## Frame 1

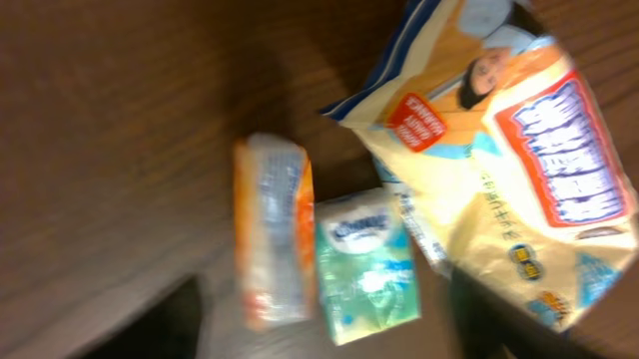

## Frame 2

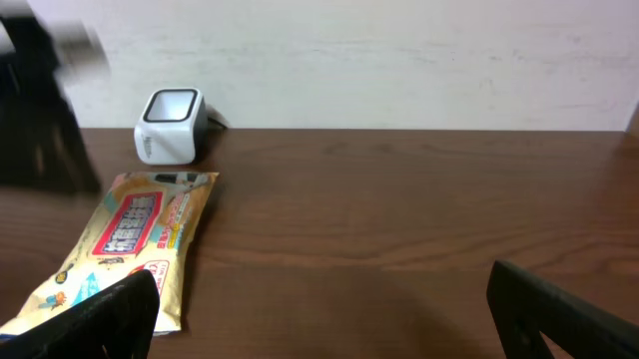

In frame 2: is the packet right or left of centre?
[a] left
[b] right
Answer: [a] left
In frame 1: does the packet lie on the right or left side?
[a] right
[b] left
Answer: [a] right
